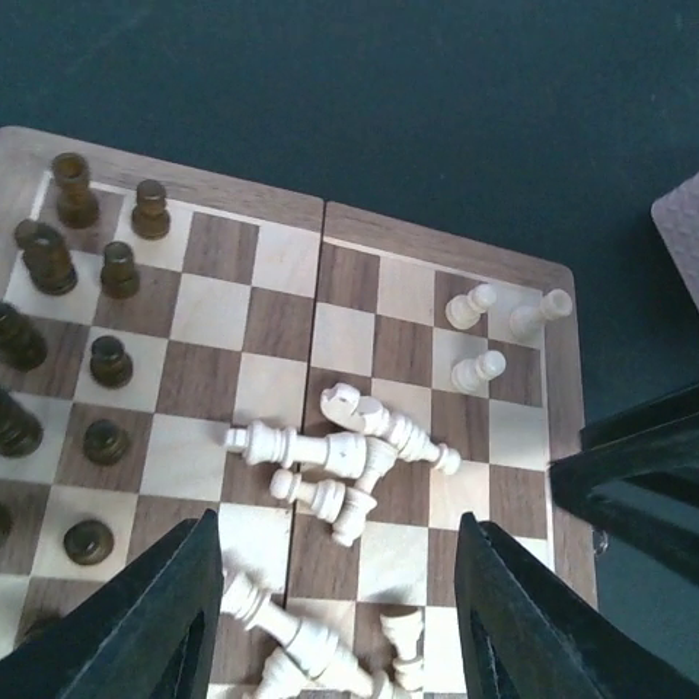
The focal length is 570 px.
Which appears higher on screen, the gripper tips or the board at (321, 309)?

The board at (321, 309)

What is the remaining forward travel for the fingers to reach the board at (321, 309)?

16.6 centimeters

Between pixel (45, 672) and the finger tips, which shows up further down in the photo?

Pixel (45, 672)

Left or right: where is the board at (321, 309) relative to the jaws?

Left

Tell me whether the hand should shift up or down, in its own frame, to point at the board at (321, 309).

Down

